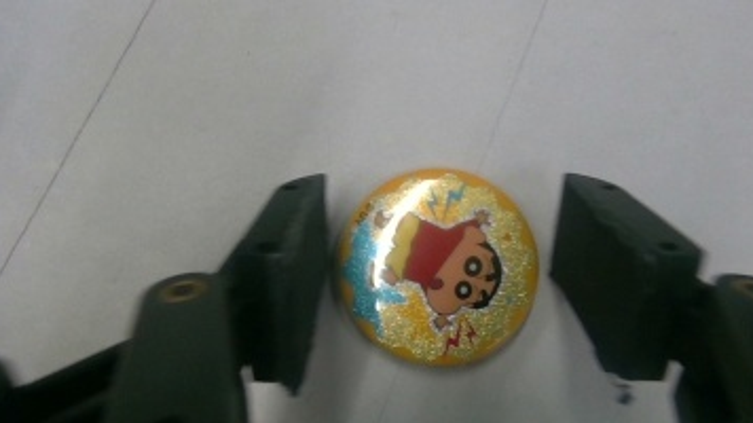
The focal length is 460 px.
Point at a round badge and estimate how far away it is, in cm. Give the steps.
Position in the image: (438, 269)
Opposite edges: (351, 222), (527, 310)
Size in the image = sqrt((527 - 351)^2 + (310 - 222)^2) = 197 px
Actual size: about 4.3 cm
Distance = focal length * actual size / size in the image = 460 * 4.3 / 197 = 10.0 cm
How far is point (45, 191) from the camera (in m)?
0.106
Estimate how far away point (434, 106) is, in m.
0.112
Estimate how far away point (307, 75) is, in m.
0.112
